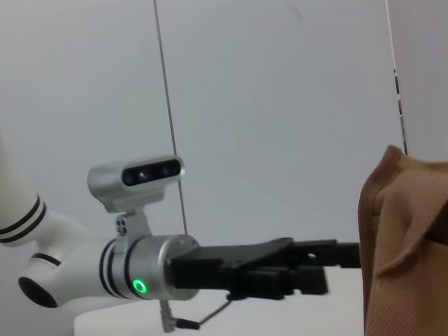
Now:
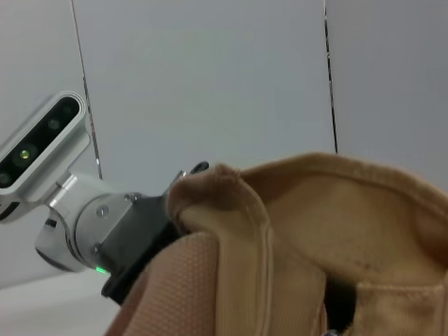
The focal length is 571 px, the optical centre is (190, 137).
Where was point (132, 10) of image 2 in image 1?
[216, 50]
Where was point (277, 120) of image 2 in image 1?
[352, 156]
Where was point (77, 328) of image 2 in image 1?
out of view
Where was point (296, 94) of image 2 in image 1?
[370, 132]
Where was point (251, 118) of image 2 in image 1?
[328, 153]
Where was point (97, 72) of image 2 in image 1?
[184, 105]
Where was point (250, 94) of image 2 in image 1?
[326, 130]
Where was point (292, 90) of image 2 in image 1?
[366, 127]
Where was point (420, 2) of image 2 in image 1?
out of view
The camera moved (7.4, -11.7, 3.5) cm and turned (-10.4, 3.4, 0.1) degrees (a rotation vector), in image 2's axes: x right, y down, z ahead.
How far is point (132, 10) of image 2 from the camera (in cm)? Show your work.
In image 1: (216, 50)
Lens distortion: small
Corrected for the turn = (216, 50) rotated by (10.4, -3.4, -0.1) degrees = (182, -60)
Disparity in y = -60 - 10 = -70 px
Pixels from centre = -60 - 137 = -197 px
Depth = (focal length · move down - pixels from centre · move ahead) / disparity = (571 · (-11.7) - (-197) · 3.5) / (-70) = (-6680.7 - (-689.5)) / (-70) = -5991.2 / (-70) = 85.6 cm
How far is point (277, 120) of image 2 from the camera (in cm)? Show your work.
In image 1: (352, 156)
Lens distortion: small
Corrected for the turn = (352, 156) rotated by (10.4, -3.4, -0.1) degrees = (317, 52)
Disparity in y = 52 - 120 = -68 px
Pixels from centre = 52 - 137 = -85 px
Depth = (focal length · move down - pixels from centre · move ahead) / disparity = (571 · (-11.7) - (-85) · 3.5) / (-68) = (-6680.7 - (-297.5)) / (-68) = -6383.2 / (-68) = 93.9 cm
